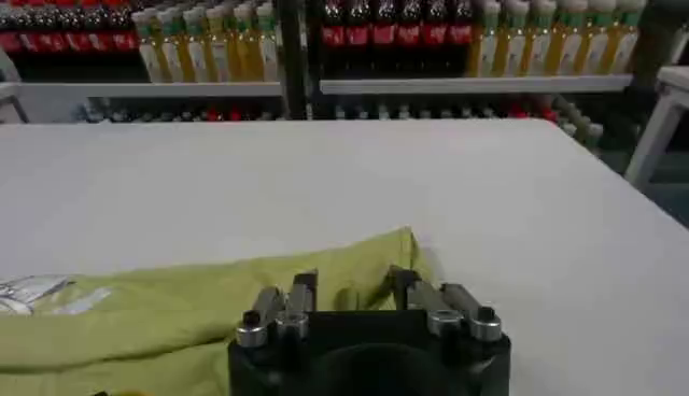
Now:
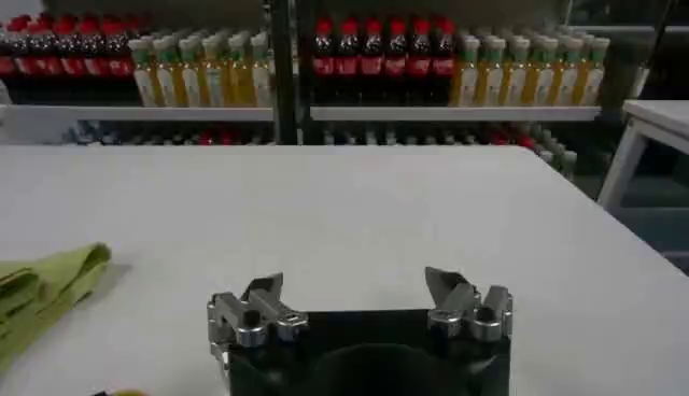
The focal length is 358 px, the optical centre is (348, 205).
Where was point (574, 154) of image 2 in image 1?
[600, 127]
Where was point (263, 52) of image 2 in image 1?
[269, 22]
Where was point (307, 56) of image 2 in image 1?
[316, 26]
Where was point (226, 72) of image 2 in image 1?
[233, 45]
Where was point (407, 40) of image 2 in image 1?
[422, 6]
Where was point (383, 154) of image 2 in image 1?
[395, 130]
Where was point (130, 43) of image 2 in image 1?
[134, 16]
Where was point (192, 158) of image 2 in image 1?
[194, 136]
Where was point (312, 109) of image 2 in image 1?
[322, 82]
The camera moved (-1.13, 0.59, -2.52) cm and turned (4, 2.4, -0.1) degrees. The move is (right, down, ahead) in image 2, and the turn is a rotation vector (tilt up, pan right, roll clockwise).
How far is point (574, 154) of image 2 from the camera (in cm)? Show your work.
Same point in image 1: (600, 127)
Lens distortion: small
With the camera's turn undone = (600, 127) rotated by (-4, -2.4, 0.1) degrees = (575, 155)
Disparity in x = 575 - 574 = 1 px, too small to triangulate
Depth ~ 115.5 cm
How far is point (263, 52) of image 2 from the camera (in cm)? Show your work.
Same point in image 1: (269, 22)
Lens distortion: small
With the camera's turn undone = (269, 22) rotated by (-4, -2.4, 0.1) degrees = (256, 51)
Disparity in x = 256 - 263 = -7 px, too small to triangulate
Depth ~ 105.8 cm
